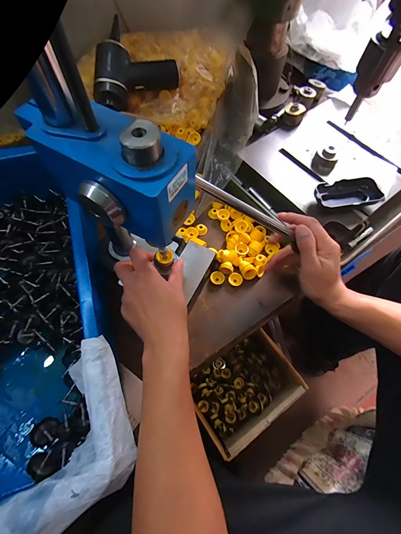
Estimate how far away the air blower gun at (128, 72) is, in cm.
46.3
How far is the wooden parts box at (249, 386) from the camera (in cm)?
61.8
